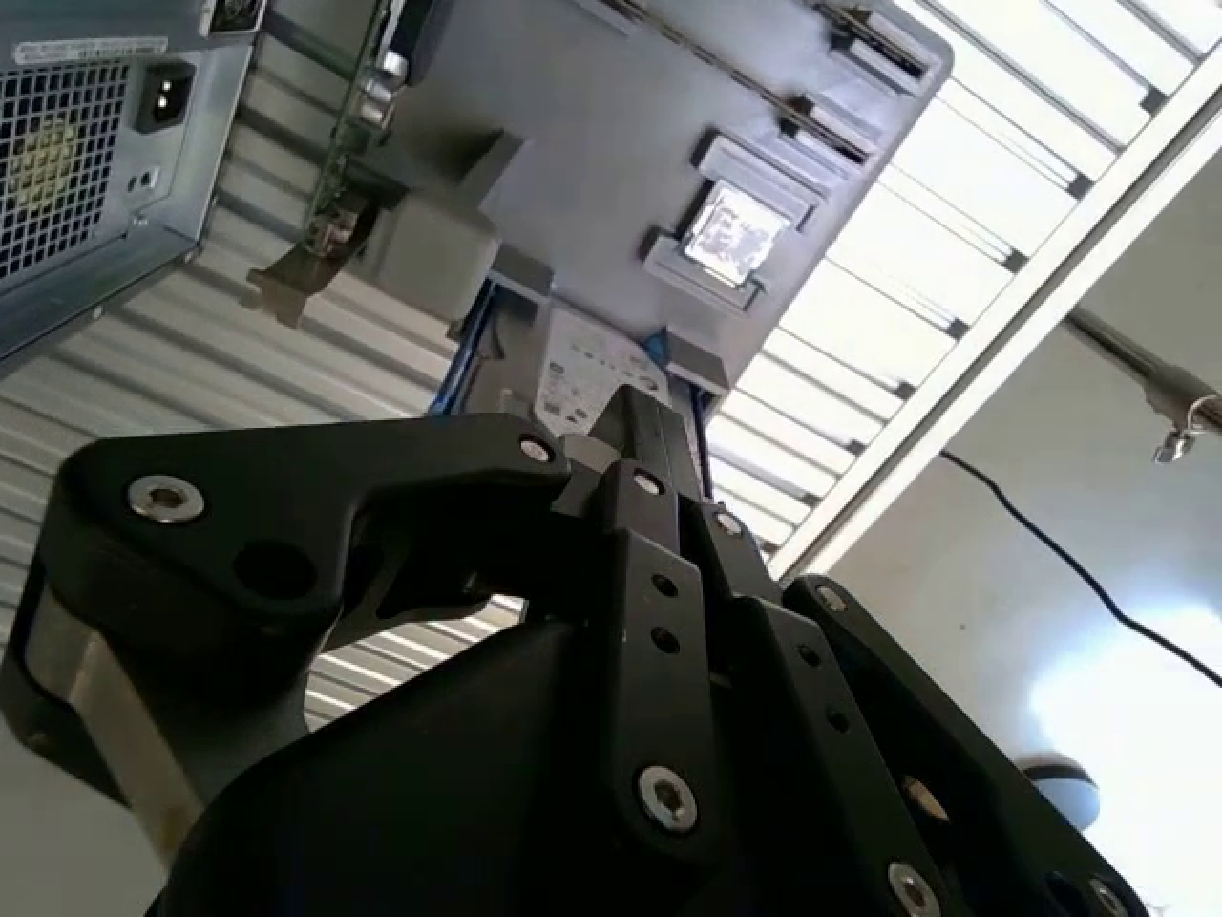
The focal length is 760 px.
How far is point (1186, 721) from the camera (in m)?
1.760
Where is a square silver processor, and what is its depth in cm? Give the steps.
Position in the image: (736, 230)
Edge pixels: (710, 272), (755, 199)
Size in pixels = √((755 - 710)² + (272 - 199)²) = 86 px
Actual size ≈ 3.6 cm
Distance from the camera = focal length × actual size / size in pixels = 760 × 3.6 / 86 = 31.8 cm
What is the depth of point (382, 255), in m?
0.210
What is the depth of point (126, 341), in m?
0.378
